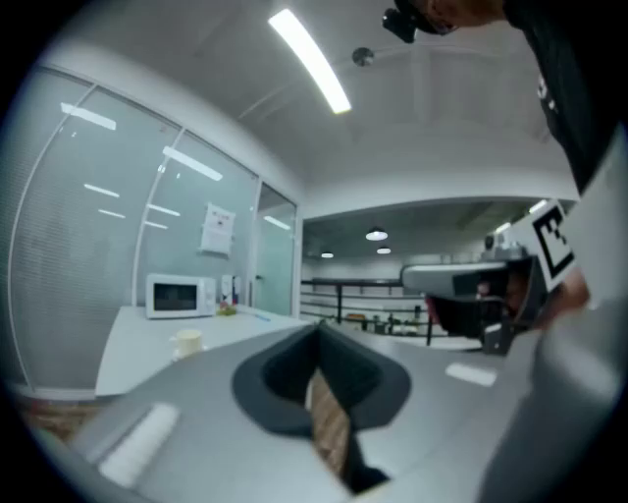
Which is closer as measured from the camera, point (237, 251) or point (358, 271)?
point (237, 251)

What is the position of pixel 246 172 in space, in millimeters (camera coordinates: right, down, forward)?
(-848, -1002, 1624)

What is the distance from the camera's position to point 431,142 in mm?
1684

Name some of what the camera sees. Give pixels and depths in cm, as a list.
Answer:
- white microwave (179, 296): 68.0 cm
- cup (187, 341): 33.0 cm

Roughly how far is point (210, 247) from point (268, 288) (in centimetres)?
147.3

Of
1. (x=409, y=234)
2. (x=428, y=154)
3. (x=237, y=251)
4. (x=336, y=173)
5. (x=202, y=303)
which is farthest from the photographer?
(x=409, y=234)

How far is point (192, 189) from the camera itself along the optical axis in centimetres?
107.5

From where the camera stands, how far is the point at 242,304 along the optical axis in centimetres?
150.9

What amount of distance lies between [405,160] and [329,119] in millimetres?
1390

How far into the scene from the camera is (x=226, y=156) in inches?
53.36

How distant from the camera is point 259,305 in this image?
2559 millimetres

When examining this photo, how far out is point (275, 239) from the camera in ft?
8.106

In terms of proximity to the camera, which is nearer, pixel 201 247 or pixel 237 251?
pixel 201 247

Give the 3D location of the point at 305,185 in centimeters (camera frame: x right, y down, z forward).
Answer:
(-18.4, -136.1, 283.3)

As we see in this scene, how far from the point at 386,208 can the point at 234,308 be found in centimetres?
225.7

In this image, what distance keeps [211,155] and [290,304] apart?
7.380 feet

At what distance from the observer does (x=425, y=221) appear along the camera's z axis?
16.262 feet

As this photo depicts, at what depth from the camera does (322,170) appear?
2.701 metres
